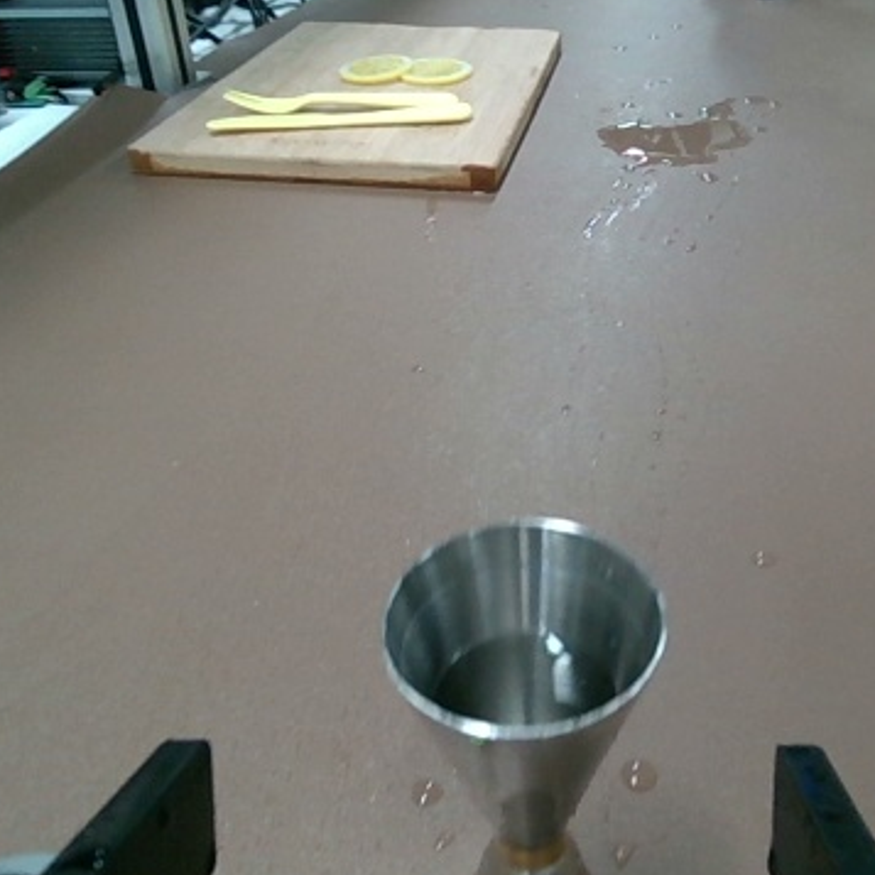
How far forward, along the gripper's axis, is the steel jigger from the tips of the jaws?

Roughly 2.0 centimetres.

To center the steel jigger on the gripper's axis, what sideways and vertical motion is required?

Right: 0.4 centimetres / up: 1.7 centimetres.

